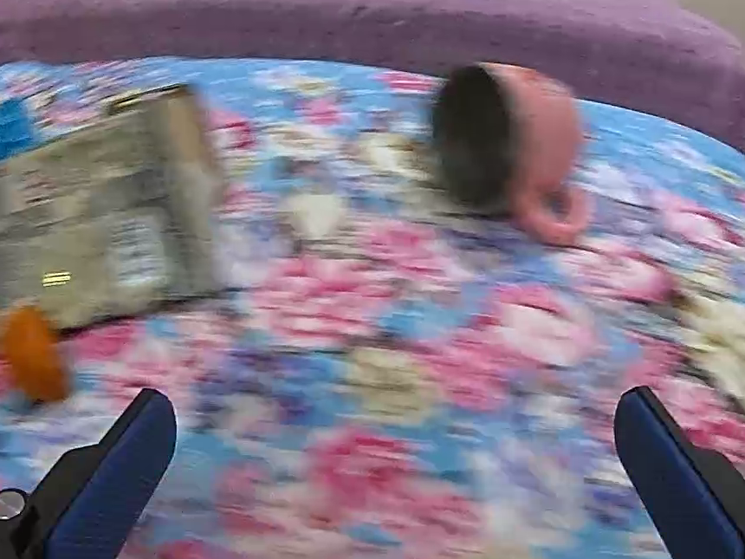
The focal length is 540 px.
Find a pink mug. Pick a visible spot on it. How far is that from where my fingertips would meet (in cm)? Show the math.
Where the fingertips would meet: pixel (393, 392), depth ≈ 12.9 cm
Pink mug: pixel (483, 101), depth ≈ 27.6 cm
Ahead = object depth - fingertip depth = 27.6 - 12.9 = 14.7 cm
Right of the fingertips ≈ 5.0 cm
Down from the fingertips ≈ -11.3 cm
Straight-line distance = sqrt(ahead^2 + right^2 + down^2) = sqrt(14.7^2 + 5.0^2 + (-11.3)^2) = 19.2 cm
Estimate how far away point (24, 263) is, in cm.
19.9
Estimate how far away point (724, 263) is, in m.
0.25
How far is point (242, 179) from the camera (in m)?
0.30
